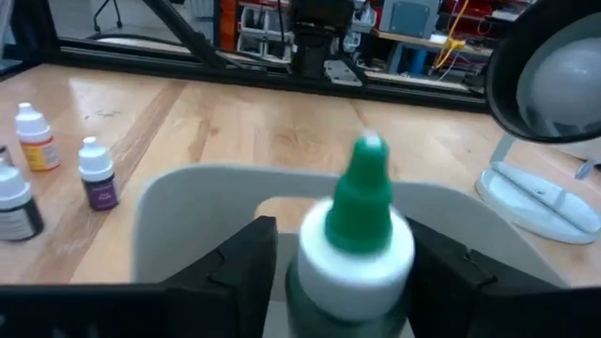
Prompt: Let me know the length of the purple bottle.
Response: 0.048 meters.

